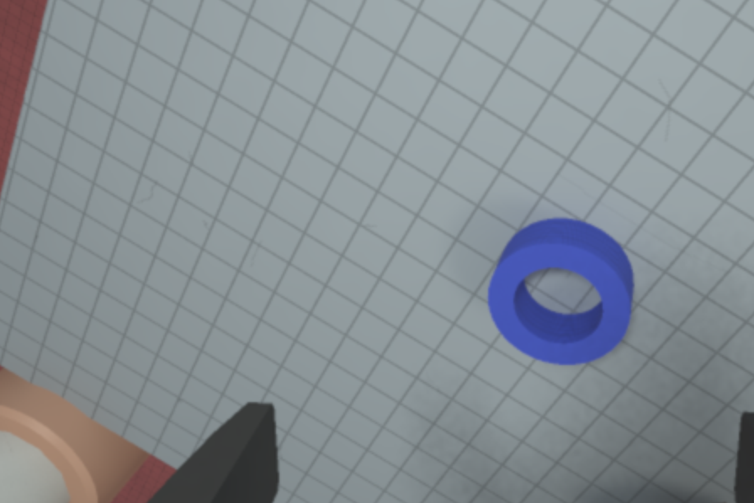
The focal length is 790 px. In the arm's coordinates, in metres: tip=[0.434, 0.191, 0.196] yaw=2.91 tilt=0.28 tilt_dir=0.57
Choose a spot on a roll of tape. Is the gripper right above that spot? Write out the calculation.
Roll of tape: pixel (549, 325)
Spot straight below the gripper: (595, 138)
Offset right in the image ≈ -0.011 m
Offset up in the image ≈ -0.074 m
Image right, in the arm's axes = (cos(yaw), sin(yaw)) = (cos(2.91), sin(2.91)) = (-0.973, 0.230)
Image up, in the arm's axes = (-sin(yaw), cos(yaw)) = (-0.230, -0.973)
Move = offset right × image right + offset up × image up = -0.011 × (-0.973, 0.230) + (-0.074) × (-0.230, -0.973) = (0.028, 0.069) m
New position = tip + move = (0.434, 0.191) + (0.028, 0.069) = (0.462, 0.260) m
Length of the move = √(0.028² + 0.069²) = 0.074 m
Lined up (within 0.02 m)? 0.074 ≥ 0.02, so no
